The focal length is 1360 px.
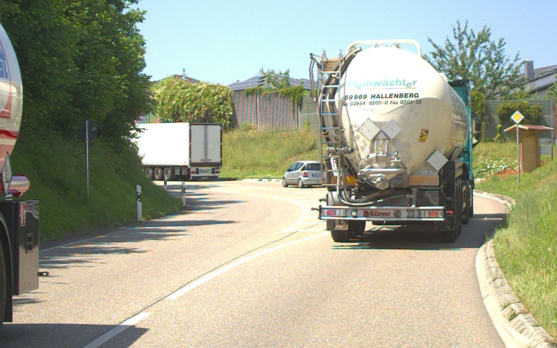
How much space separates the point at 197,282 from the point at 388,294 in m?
2.87

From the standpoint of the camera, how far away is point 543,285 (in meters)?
13.9

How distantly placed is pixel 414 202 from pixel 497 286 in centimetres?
885

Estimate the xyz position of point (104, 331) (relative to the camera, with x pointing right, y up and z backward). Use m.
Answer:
(-1.59, -1.43, -12.43)

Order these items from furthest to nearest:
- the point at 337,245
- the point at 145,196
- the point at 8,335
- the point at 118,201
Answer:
the point at 145,196 → the point at 118,201 → the point at 337,245 → the point at 8,335

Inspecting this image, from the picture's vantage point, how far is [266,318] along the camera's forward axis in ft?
44.3

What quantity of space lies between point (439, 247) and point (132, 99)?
24.0 meters

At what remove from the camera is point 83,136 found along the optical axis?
148 feet

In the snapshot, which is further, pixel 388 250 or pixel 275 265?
pixel 388 250

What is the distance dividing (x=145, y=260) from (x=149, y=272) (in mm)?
2413

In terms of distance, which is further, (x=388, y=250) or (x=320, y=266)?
(x=388, y=250)

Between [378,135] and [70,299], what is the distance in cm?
1022

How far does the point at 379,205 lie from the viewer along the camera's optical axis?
2450cm

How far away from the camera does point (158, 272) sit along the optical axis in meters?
19.4

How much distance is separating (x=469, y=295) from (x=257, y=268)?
199 inches

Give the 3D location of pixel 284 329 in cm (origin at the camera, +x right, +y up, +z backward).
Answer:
(5, -144, -1260)

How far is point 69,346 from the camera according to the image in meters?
11.4

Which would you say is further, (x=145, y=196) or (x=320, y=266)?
(x=145, y=196)

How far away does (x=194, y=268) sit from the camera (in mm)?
20302

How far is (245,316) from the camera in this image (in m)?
13.8

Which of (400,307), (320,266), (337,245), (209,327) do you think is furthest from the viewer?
(337,245)

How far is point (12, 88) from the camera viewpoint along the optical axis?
11.4m

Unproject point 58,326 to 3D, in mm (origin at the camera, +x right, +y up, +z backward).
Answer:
(-2057, -1420, -12704)
